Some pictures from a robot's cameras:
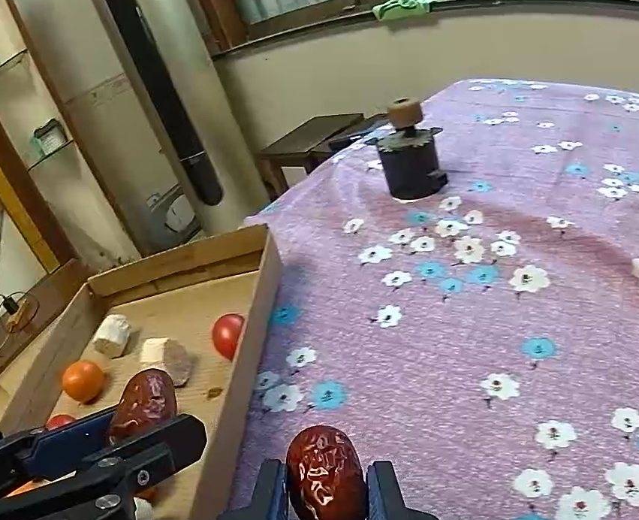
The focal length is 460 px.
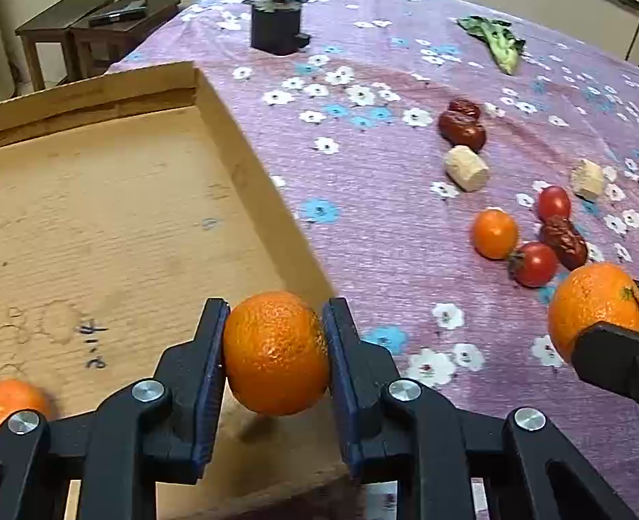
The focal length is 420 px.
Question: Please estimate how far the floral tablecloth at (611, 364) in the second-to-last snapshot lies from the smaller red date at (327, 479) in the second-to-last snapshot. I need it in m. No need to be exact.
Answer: 0.20 m

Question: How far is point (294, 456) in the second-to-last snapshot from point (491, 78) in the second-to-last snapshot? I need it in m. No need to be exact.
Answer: 1.46 m

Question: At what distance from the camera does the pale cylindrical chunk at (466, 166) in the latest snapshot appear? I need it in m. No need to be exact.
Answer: 0.30 m

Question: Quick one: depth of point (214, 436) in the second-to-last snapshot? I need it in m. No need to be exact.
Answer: 0.21 m

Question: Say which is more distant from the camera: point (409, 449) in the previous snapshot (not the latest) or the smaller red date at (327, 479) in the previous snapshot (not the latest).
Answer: Point (409, 449) in the previous snapshot (not the latest)

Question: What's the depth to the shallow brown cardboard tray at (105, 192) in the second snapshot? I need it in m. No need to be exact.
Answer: 0.24 m

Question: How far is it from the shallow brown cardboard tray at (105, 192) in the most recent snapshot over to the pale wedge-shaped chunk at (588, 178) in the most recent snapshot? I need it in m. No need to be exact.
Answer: 0.38 m

